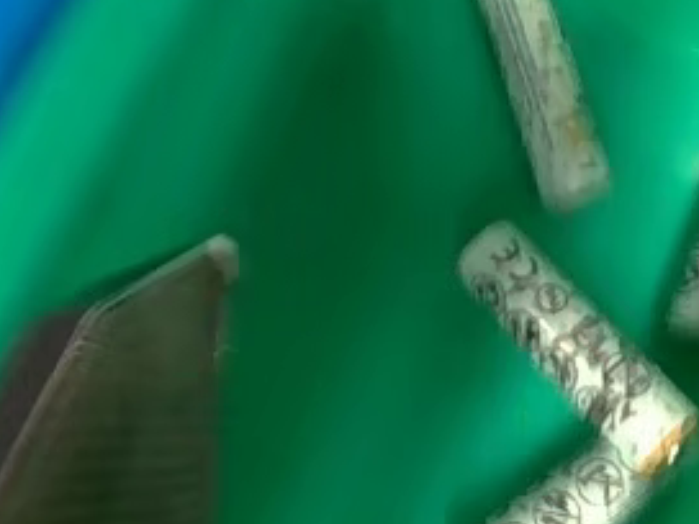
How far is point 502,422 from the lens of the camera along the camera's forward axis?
0.196 meters

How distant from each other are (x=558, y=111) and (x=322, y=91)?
0.048 m

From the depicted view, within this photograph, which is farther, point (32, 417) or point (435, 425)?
point (435, 425)

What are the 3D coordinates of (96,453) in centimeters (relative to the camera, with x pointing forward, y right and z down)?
(7.5, -1.7, 1.3)

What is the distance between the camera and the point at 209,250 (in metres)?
0.102

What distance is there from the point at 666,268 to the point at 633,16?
5.3 centimetres

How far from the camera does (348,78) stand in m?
0.205

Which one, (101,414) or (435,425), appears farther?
(435,425)

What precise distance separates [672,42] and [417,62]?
5.4cm

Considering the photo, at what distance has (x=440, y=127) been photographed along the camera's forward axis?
20.4cm

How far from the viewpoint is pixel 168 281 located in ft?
0.302

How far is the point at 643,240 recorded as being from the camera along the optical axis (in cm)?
20.1

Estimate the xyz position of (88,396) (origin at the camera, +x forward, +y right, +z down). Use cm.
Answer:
(7.5, -1.8, 0.9)

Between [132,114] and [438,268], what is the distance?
3.66 inches

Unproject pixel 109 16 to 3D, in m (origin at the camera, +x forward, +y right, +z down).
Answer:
(0.118, -0.027, -0.028)

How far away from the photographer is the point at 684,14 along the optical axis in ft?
0.641

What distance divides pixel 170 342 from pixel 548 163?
0.397 feet

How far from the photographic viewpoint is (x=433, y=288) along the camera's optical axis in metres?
0.200

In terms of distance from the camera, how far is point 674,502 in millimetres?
182

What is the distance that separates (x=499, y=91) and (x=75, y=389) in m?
0.146
